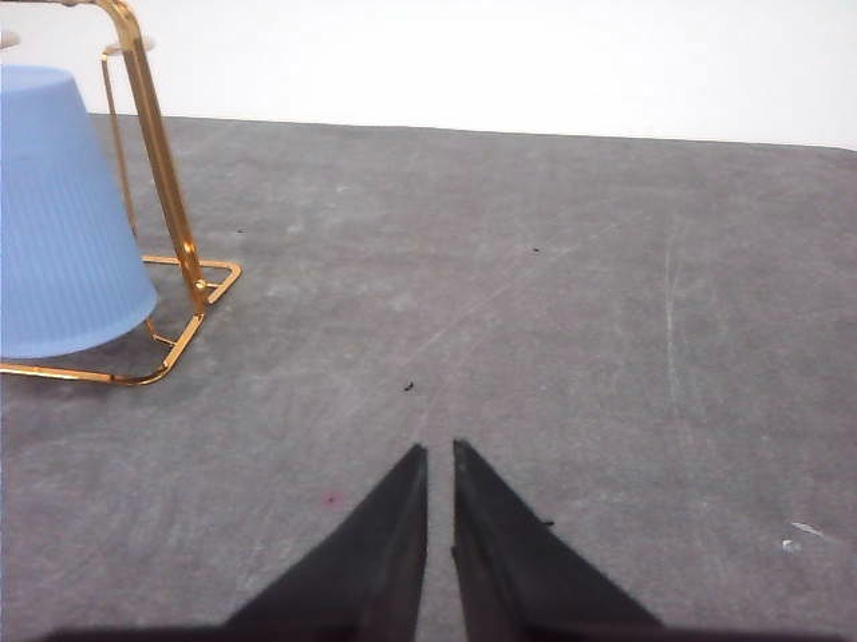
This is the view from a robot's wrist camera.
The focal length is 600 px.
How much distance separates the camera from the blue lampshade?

roughly 26.0 centimetres

